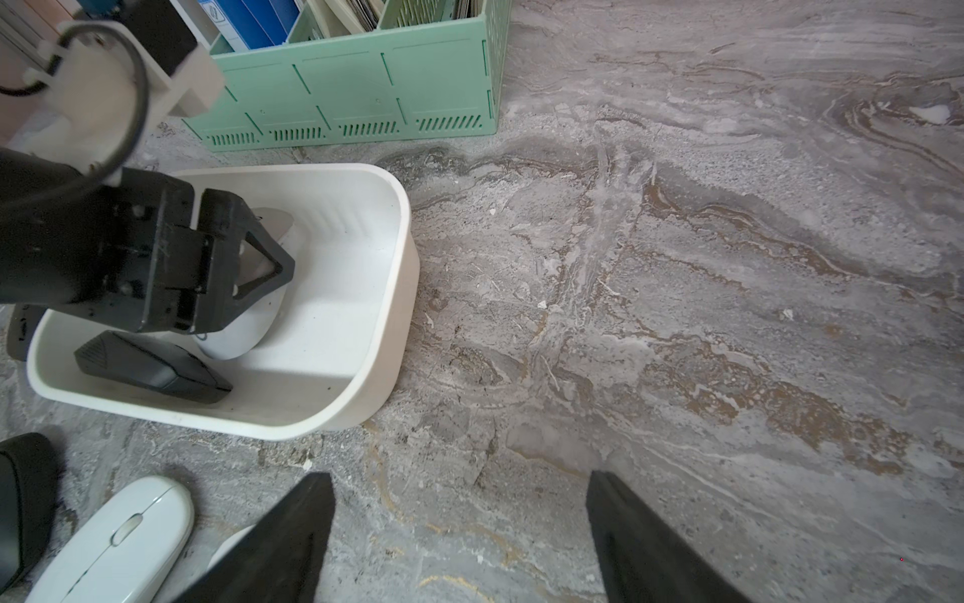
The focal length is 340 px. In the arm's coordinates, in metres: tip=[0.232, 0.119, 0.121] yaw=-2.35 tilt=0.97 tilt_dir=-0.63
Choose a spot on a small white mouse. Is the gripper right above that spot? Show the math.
Small white mouse: pixel (112, 566)
Going straight down, the gripper lands at: (505, 491)
Error right in the image ~ -0.222 m
Error up in the image ~ -0.038 m
Image right, in the arm's axes = (cos(yaw), sin(yaw)) = (cos(-2.35), sin(-2.35)) = (-0.703, -0.711)
Image up, in the arm's axes = (-sin(yaw), cos(yaw)) = (0.711, -0.703)
Move = error right * image right + error up * image up = -0.222 * (-0.703, -0.711) + (-0.038) * (0.711, -0.703) = (0.129, 0.185) m
Target = tip + move = (0.232, 0.119) + (0.129, 0.185) = (0.361, 0.304) m
Length of the move = sqrt(0.129**2 + 0.185**2) = 0.226 m
Lined up (within 0.02 m)? 0.226 >= 0.02, so no
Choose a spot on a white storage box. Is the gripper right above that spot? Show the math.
White storage box: pixel (316, 378)
Going straight down, the gripper lands at: (505, 491)
Error right in the image ~ -0.131 m
Error up in the image ~ 0.066 m
Image right, in the arm's axes = (cos(yaw), sin(yaw)) = (cos(-2.35), sin(-2.35)) = (-0.703, -0.711)
Image up, in the arm's axes = (-sin(yaw), cos(yaw)) = (0.711, -0.703)
Move = error right * image right + error up * image up = -0.131 * (-0.703, -0.711) + 0.066 * (0.711, -0.703) = (0.139, 0.047) m
Target = tip + move = (0.232, 0.119) + (0.139, 0.047) = (0.371, 0.166) m
Length of the move = sqrt(0.139**2 + 0.047**2) = 0.147 m
Lined up (within 0.02 m)? 0.147 >= 0.02, so no
